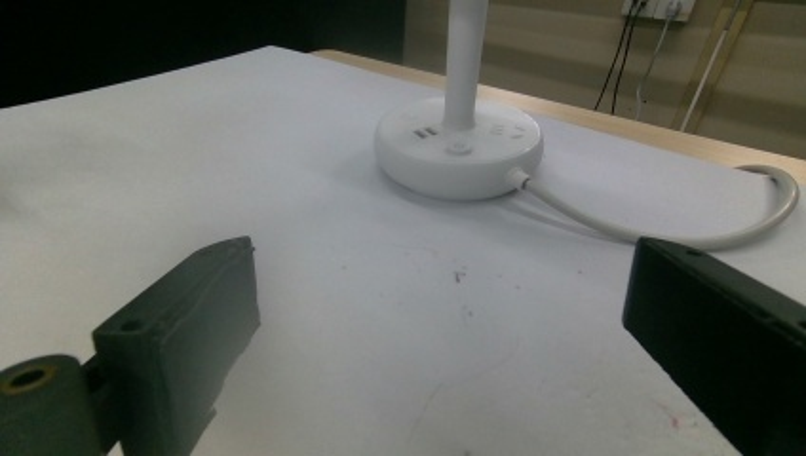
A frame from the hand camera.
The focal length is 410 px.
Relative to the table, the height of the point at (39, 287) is 0 mm.
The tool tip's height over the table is 73 mm.
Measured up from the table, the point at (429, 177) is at 18 mm.
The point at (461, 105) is 47 mm above the table.
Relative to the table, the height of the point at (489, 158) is 30 mm.
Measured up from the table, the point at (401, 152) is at 28 mm.
